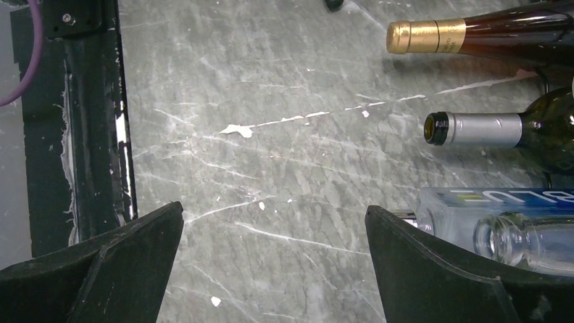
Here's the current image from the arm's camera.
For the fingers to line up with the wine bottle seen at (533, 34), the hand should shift 21.8 centimeters right.
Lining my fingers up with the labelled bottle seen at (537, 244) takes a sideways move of 13.1 centimeters right.
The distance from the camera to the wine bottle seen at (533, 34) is 26.5 centimeters.
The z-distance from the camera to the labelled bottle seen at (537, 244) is 15.4 centimeters.
